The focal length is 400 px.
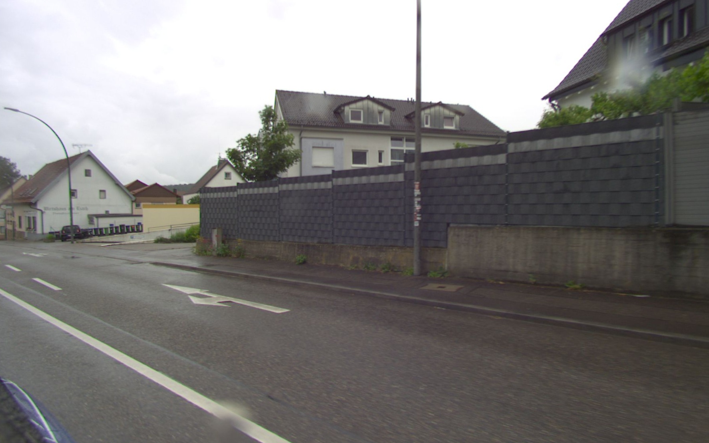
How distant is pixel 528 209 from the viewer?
7733mm

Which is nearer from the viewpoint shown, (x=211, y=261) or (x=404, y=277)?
(x=404, y=277)

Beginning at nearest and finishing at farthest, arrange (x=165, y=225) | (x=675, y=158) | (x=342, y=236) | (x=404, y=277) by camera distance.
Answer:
(x=675, y=158), (x=404, y=277), (x=342, y=236), (x=165, y=225)

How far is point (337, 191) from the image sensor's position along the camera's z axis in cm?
1121

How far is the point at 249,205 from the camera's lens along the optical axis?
562 inches

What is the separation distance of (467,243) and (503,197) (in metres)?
1.19

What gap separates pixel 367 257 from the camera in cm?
1039

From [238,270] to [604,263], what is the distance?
927cm

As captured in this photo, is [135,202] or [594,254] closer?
[594,254]

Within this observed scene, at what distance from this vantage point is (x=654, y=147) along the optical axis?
6.42 metres

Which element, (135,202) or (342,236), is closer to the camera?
(342,236)

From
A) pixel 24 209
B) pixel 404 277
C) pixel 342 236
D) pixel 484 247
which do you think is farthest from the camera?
pixel 24 209

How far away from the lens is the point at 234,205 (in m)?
14.9

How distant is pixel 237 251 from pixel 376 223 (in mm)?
6308

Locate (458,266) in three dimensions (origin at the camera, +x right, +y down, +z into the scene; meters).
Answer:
(2.26, 0.94, 8.67)

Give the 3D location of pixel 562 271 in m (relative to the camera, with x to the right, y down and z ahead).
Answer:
(3.81, 0.88, 7.29)

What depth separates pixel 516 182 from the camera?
788 cm

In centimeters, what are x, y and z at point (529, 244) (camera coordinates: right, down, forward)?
(337, 43, 767)

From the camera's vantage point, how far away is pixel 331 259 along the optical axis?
37.0 feet

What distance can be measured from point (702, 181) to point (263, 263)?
1108 cm

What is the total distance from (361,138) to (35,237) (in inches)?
1704

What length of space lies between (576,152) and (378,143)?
2037cm

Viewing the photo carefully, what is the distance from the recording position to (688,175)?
6.16 metres
